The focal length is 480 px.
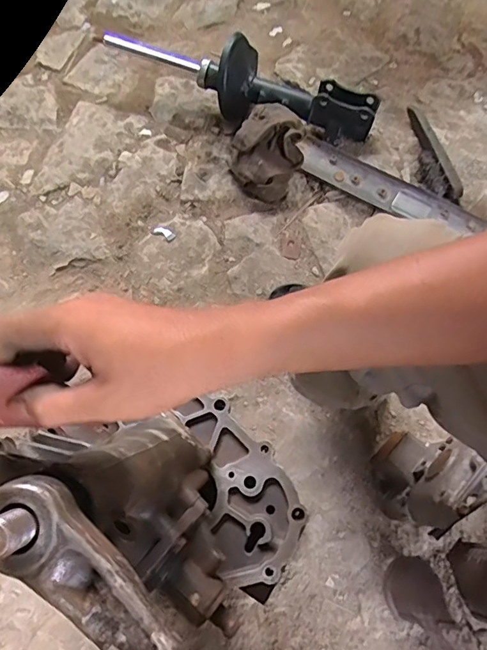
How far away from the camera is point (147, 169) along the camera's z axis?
0.989m

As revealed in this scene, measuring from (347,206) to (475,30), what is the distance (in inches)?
22.25

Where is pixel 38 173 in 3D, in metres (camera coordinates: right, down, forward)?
(-0.429, -0.317, 1.006)

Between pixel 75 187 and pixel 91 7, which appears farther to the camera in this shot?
pixel 91 7

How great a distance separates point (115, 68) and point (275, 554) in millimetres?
1077

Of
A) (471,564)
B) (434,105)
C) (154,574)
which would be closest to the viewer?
(154,574)

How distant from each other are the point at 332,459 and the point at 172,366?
0.586 metres

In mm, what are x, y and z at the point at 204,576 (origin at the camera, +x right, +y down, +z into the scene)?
(-35, 225, 430)

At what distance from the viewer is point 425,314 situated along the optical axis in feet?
0.869

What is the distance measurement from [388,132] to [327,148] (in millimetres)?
156

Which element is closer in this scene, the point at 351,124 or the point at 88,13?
the point at 351,124

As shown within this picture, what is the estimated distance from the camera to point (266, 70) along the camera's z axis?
42.59 inches

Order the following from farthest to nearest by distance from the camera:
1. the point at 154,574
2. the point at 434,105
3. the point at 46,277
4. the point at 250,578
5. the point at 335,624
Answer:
the point at 434,105 > the point at 46,277 > the point at 335,624 > the point at 250,578 > the point at 154,574

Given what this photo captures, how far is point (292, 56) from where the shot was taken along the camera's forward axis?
1.072 m

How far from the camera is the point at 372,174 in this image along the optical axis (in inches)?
36.87

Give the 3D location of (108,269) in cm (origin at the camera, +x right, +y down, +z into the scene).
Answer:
(-25.6, -10.5, 91.4)

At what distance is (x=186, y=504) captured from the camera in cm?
43.9

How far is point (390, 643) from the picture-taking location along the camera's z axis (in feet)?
2.210

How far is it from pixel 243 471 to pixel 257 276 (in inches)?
17.47

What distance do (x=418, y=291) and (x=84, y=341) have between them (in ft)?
0.592

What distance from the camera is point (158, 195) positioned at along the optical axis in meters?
0.970

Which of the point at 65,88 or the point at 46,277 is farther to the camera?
the point at 65,88

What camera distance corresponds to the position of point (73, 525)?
9.74 inches
